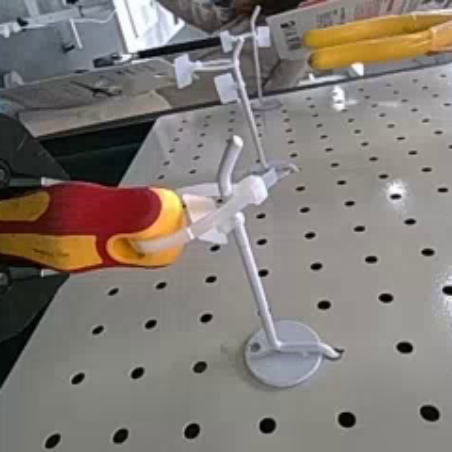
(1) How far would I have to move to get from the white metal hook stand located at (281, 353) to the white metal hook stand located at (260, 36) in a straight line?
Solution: 355 mm
